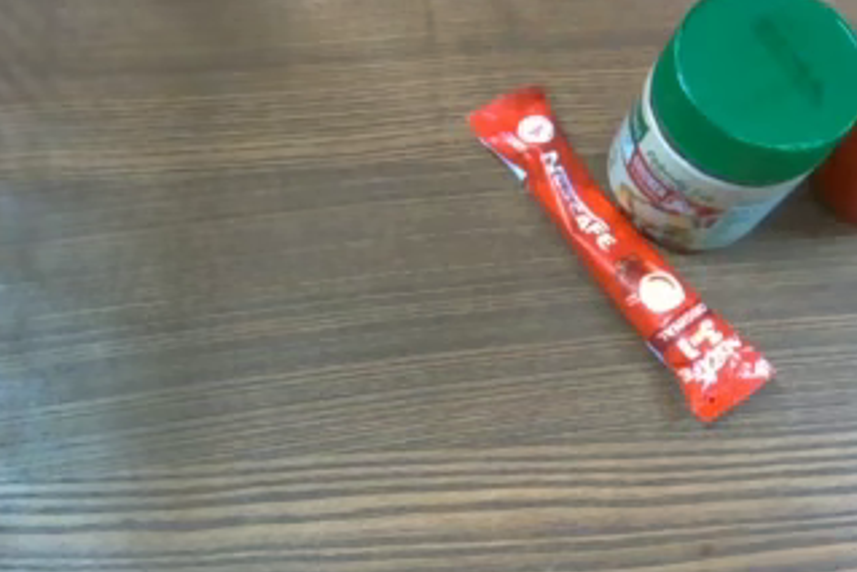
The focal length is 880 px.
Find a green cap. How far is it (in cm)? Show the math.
Position in the image: (761, 79)
Endpoints: (699, 164), (821, 1)
Size in the image = sqrt((821 - 699)^2 + (164 - 1)^2) = 204 px
Actual size ≈ 6.7 cm
Depth = focal length * actual size / size in the image = 880 * 6.7 / 204 = 28.9 cm
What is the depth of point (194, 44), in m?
0.38
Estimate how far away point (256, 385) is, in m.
0.33
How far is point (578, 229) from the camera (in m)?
0.34
